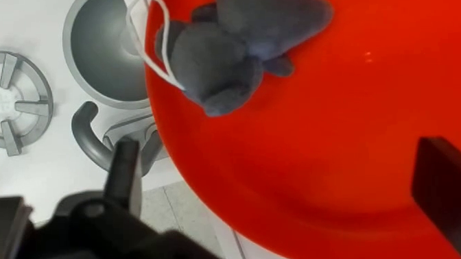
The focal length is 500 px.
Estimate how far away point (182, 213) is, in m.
1.159
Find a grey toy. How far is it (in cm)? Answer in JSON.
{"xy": [267, 15], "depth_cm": 19.1}
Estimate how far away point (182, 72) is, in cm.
19.3
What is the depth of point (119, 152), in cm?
14.5
